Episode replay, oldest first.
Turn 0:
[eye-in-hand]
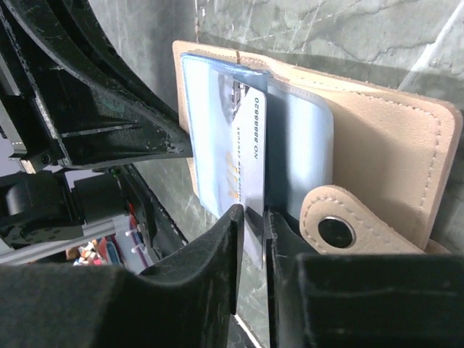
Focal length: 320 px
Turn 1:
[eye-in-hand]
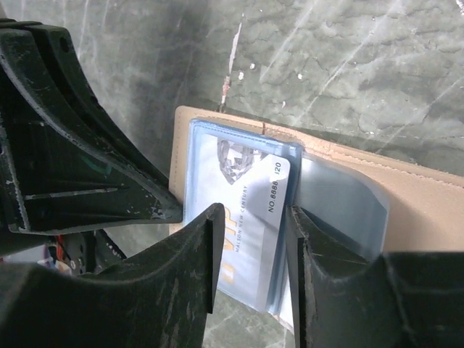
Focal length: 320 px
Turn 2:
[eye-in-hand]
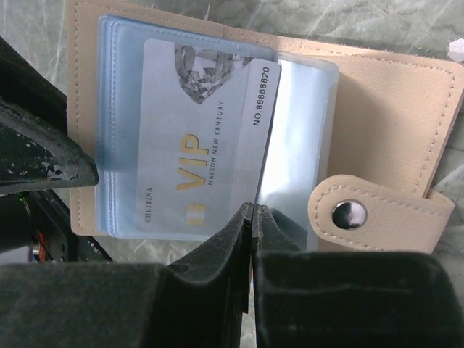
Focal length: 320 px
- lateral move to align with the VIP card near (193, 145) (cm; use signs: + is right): -2.6
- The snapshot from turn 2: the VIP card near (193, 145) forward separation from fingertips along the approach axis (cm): 1.4
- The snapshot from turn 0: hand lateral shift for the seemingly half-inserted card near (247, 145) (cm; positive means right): -0.2
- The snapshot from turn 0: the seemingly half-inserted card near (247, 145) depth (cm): 13.0
